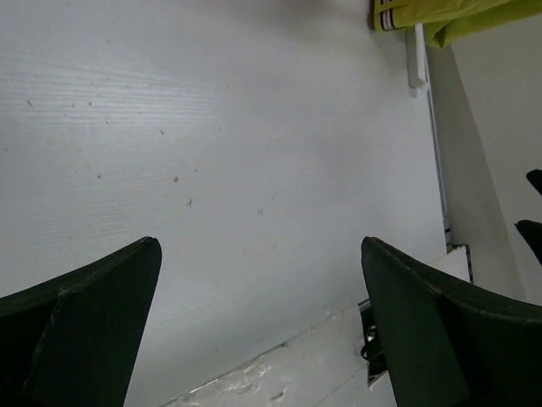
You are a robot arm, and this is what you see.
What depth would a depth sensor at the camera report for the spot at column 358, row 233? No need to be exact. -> 519 mm
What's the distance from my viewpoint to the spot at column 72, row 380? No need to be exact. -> 84 mm
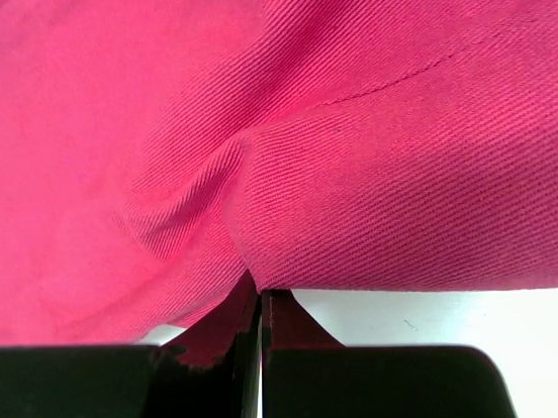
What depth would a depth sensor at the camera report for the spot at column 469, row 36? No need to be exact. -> 115 mm
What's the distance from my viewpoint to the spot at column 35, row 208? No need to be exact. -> 244 mm
